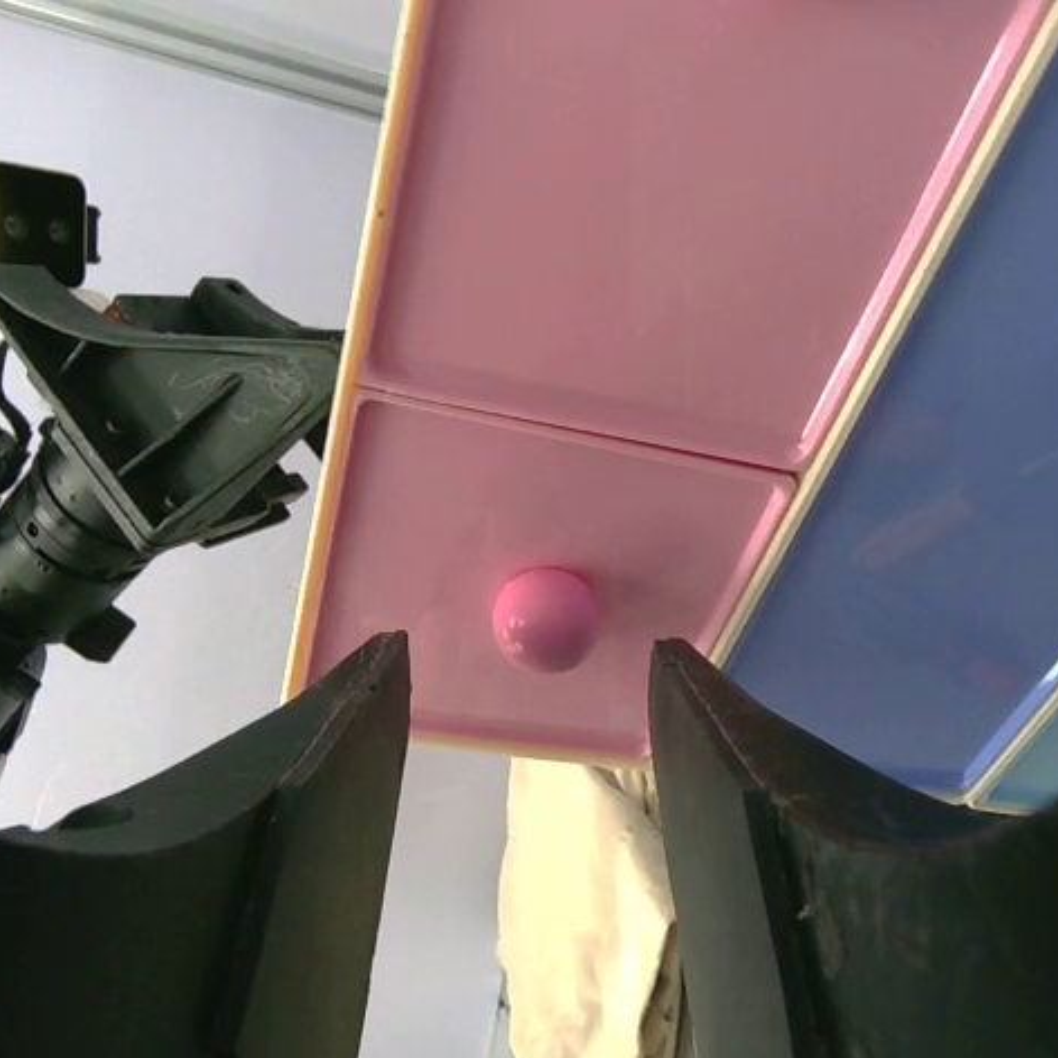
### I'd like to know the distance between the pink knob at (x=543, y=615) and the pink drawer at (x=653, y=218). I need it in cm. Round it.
Around 7 centimeters

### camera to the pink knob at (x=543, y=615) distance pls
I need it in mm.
Around 154 millimeters

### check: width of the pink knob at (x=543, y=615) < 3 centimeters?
Yes

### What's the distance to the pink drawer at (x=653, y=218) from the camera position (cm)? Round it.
Around 12 centimeters

